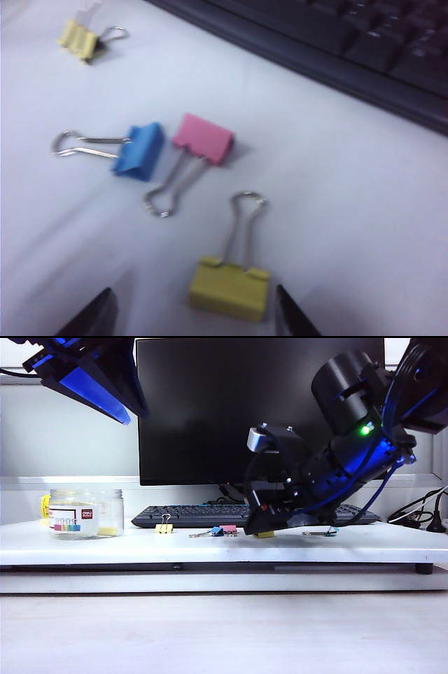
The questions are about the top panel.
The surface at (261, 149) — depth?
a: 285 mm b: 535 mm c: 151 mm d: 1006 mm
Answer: c
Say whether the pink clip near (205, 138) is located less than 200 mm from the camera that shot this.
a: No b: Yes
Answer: b
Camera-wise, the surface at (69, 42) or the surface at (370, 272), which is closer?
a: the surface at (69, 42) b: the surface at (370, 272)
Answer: b
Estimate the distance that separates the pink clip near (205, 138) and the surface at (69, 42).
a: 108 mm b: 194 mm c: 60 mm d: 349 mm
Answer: a
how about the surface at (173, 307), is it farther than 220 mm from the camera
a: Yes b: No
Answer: b
